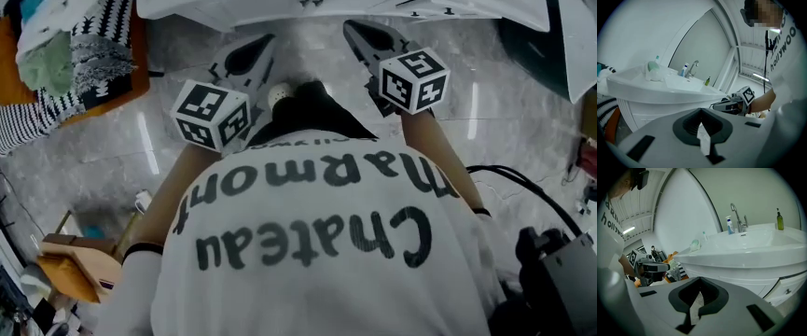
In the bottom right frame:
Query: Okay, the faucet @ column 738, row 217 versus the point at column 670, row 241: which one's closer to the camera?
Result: the faucet @ column 738, row 217
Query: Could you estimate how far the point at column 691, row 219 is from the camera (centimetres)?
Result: It's 65.1 centimetres away.
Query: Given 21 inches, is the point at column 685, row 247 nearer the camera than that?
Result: no
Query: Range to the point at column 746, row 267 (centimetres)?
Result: About 8.7 centimetres from the camera.
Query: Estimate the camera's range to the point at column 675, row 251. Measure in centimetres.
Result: Estimated at 145.3 centimetres.
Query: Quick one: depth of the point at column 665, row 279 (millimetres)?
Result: Its depth is about 576 millimetres.
